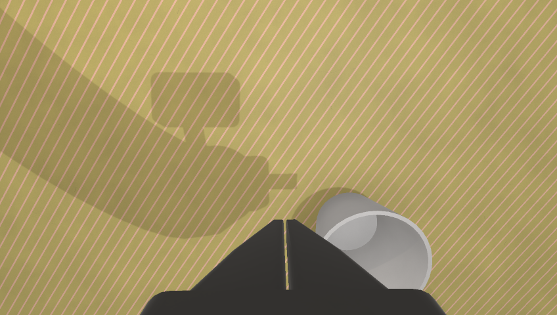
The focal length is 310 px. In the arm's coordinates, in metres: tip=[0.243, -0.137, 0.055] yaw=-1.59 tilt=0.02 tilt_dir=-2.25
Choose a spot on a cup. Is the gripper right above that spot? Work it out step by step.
Cup: at (377, 240)
Spot straight below the gripper: (279, 161)
Error right in the image ≈ 0.093 m
Error up in the image ≈ -0.076 m
Image right, in the arm's axes = (cos(yaw), sin(yaw)) = (cos(-1.59), sin(-1.59)) = (-0.019, -1.000)
Image up, in the arm's axes = (-sin(yaw), cos(yaw)) = (1.000, -0.019)
Move = error right × image right + error up × image up = 0.093 × (-0.019, -1.000) + (-0.076) × (1.000, -0.019) = (-0.078, -0.092) m
New position = tip + move = (0.243, -0.137) + (-0.078, -0.092) = (0.165, -0.229) m
Length of the move = √((-0.078)² + (-0.092)²) = 0.121 m
Lined up (within 0.02 m)? 0.121 ≥ 0.02, so no
